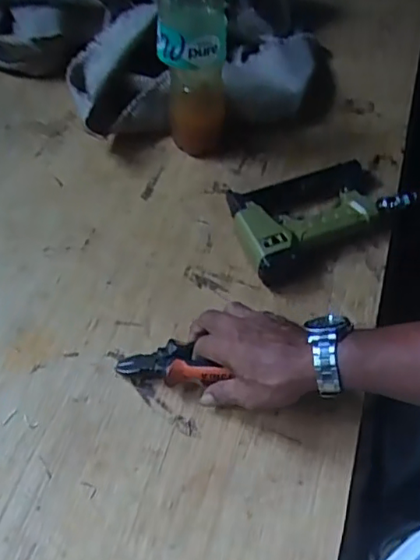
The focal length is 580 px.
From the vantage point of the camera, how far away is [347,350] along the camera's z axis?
480 mm

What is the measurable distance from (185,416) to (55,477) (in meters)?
0.133

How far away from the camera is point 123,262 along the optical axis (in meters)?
0.684

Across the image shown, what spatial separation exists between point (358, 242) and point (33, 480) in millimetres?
437

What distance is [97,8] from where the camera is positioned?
87.1 cm

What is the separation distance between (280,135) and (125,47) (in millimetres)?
243

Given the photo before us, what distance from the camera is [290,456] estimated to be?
55.2 cm

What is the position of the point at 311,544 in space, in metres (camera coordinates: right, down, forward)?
(0.086, 0.225, 0.500)

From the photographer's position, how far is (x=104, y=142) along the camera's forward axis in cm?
78.3

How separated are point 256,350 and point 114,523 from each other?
0.197m

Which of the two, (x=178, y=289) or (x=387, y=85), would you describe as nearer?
(x=178, y=289)

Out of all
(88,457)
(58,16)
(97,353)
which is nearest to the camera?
(88,457)

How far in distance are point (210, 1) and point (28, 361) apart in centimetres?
45.4

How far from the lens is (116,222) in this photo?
0.723m

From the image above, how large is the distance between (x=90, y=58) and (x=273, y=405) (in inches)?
21.19

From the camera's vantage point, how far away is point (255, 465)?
1.788 ft

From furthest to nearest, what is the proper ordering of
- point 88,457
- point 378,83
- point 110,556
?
point 378,83
point 88,457
point 110,556

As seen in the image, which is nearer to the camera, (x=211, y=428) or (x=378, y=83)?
(x=211, y=428)

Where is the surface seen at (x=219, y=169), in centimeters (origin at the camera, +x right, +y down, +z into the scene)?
(1.3, -15.0, 77.6)

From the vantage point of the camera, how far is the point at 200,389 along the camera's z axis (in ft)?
1.944

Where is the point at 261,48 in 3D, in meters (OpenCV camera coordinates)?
(0.076, -0.343, 0.843)

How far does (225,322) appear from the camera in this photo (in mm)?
554
